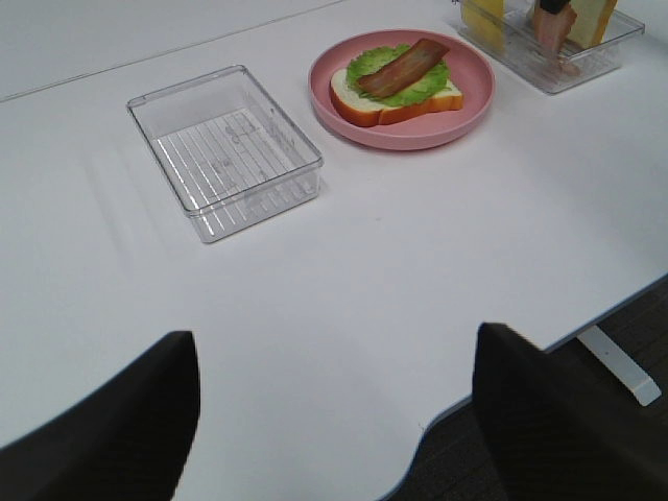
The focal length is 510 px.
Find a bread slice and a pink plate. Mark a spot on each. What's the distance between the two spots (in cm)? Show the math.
Bread slice: at (362, 112), depth: about 55.7 cm
Pink plate: at (432, 129), depth: about 56.3 cm
Gap in the image plane: about 7.9 cm
Depth gap = 56.3 - 55.7 = 0.6 cm
Straight-line distance = sqrt(gap in the image plane^2 + depth gap^2) = sqrt(7.9^2 + 0.6^2) = 7.9 cm
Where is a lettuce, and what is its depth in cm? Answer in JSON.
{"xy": [372, 60], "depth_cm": 61.4}
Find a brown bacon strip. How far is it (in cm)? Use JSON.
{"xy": [402, 72], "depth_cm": 58.5}
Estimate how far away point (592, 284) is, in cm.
43.0
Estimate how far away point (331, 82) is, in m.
0.595
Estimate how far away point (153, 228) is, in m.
0.484
